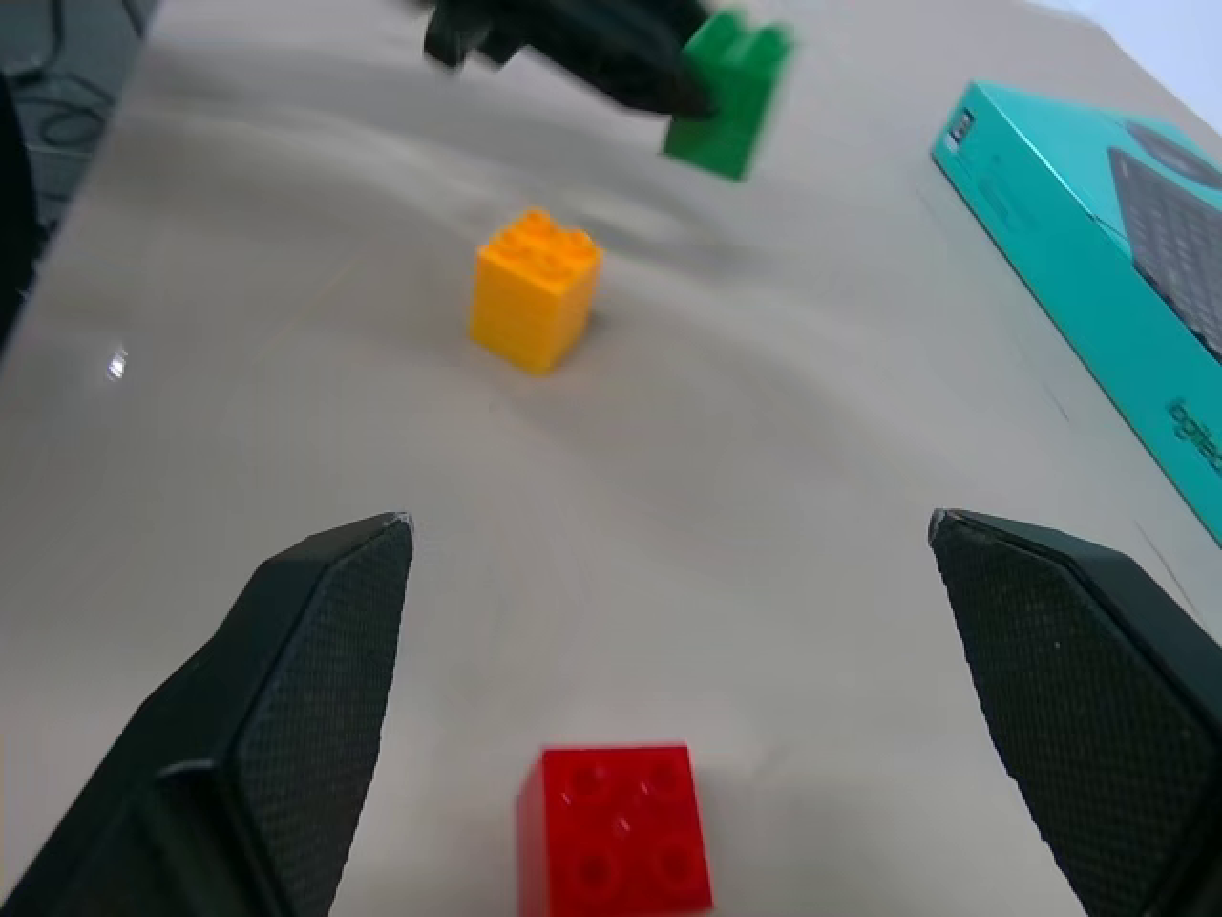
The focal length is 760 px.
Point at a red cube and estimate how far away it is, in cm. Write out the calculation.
Location: (611, 831)
Opposite edges: (518, 833), (701, 829)
Size in pixels = √((701 − 518)² + (833 − 829)²) = 183 px
True size ≈ 3.5 cm
Depth = focal length × true size / size in pixels = 760 × 3.5 / 183 = 14.5 cm
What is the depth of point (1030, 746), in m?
0.079
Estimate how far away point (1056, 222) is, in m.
0.374
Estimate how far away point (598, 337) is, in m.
0.266
